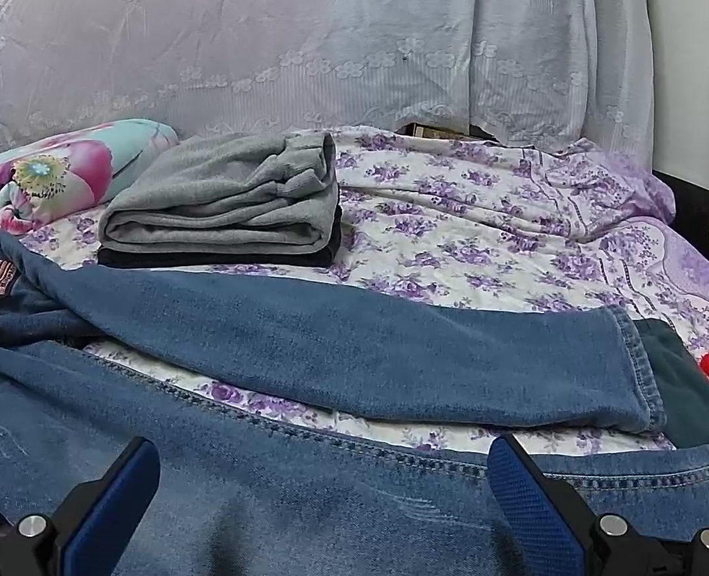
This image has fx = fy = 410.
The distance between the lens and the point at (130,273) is 262 millimetres.
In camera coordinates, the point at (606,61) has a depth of 644 millimetres.
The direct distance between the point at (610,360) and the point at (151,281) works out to 312 millimetres.
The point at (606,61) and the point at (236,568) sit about 981 millimetres from each other.
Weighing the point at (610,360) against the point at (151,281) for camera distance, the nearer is the point at (610,360).
